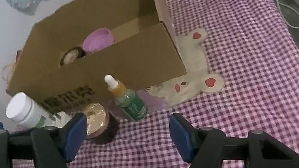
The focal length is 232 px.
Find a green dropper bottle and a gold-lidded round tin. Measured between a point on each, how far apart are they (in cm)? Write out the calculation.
Green dropper bottle: pixel (129, 100), depth ≈ 30.4 cm
Gold-lidded round tin: pixel (96, 119), depth ≈ 32.0 cm
Difference in the image plane ≈ 5.6 cm
Depth difference = 32.0 − 30.4 = 1.6 cm
Straight-line distance = √(difference in the image plane² + depth difference²) = √(5.6² + 1.6²) = 5.8 cm
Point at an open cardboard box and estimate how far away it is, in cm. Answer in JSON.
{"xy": [130, 69], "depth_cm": 33.5}
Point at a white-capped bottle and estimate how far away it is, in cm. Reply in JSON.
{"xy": [29, 112], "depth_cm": 33.4}
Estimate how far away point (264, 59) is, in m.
0.293
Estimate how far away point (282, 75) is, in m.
0.263
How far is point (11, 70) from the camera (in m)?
0.970
